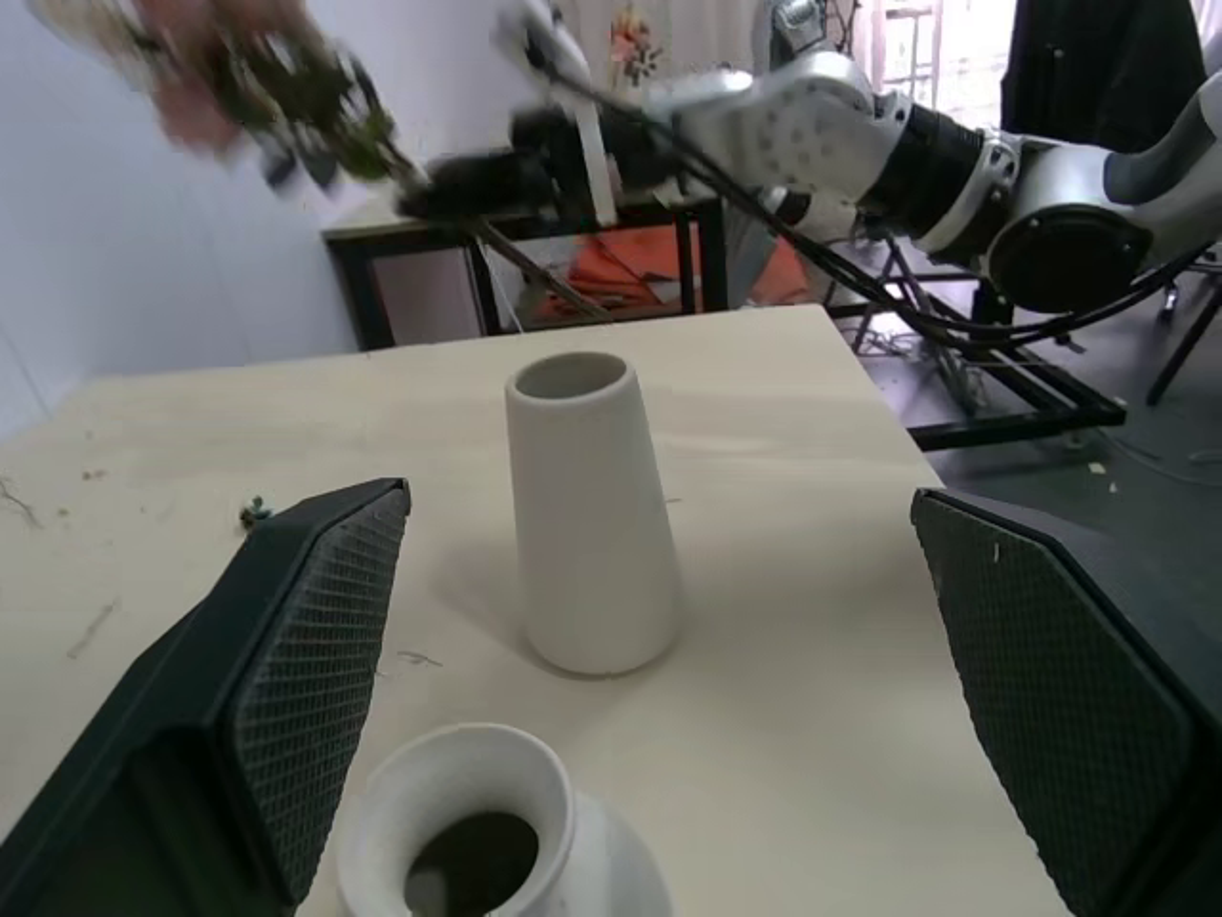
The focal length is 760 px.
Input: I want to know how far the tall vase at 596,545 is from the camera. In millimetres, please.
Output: 335 mm.
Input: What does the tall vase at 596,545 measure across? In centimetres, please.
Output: I'd put it at 6.9 cm.
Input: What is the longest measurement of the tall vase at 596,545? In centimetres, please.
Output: About 15.0 cm.
